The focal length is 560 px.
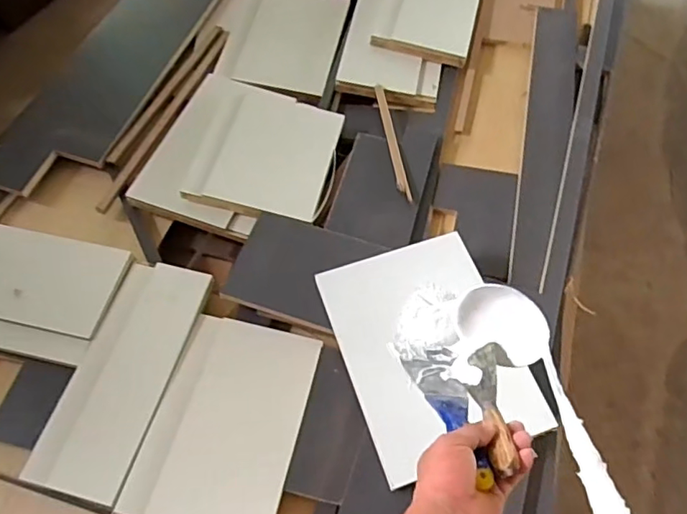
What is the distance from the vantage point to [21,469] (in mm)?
827

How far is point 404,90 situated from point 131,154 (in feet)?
2.018

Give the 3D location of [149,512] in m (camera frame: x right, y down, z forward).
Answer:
(-0.277, 0.365, 0.795)

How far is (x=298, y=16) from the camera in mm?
1419

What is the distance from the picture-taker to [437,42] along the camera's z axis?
4.284ft

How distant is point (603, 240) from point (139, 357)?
1.383m

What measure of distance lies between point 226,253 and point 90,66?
0.720m

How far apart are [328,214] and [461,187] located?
0.924 ft

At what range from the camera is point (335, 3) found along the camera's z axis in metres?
1.441

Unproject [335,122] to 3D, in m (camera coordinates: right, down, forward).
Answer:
(-0.018, -0.289, 1.195)

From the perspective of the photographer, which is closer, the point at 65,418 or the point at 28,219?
the point at 65,418

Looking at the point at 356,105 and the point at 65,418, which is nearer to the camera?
the point at 65,418

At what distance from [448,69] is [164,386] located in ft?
3.077

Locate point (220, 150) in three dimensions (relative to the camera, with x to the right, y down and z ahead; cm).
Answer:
(-25.4, -22.1, 115.2)

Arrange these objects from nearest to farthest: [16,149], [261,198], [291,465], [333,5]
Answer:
[291,465], [261,198], [16,149], [333,5]

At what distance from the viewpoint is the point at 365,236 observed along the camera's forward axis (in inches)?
41.14

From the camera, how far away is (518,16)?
1.360 metres

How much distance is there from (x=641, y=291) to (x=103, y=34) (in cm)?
164.6

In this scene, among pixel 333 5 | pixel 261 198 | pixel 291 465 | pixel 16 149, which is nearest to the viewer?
pixel 291 465

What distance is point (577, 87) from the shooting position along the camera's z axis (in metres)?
1.227

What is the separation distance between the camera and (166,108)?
1.275 meters

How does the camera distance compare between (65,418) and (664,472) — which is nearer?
(65,418)

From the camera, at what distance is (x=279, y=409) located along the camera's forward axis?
0.883 meters
